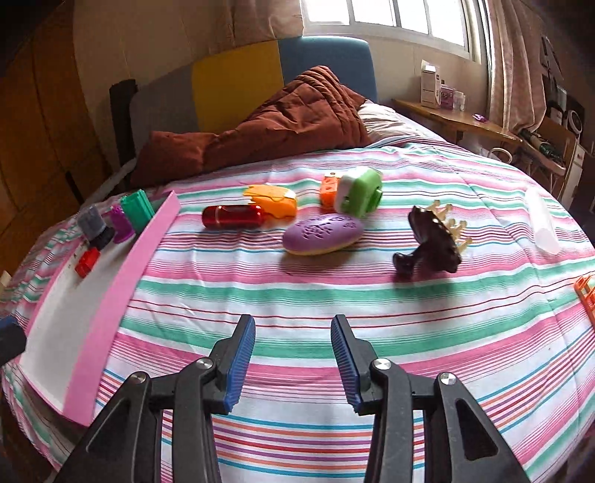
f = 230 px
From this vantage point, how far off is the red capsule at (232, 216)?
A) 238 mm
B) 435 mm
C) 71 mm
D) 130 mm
A
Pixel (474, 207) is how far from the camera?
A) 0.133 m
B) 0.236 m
B
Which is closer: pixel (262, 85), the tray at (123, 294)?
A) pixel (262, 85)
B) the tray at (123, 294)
B
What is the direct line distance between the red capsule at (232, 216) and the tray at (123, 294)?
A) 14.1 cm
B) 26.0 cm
A
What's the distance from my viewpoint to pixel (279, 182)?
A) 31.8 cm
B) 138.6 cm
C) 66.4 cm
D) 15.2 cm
A
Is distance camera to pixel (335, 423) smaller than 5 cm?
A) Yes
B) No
B
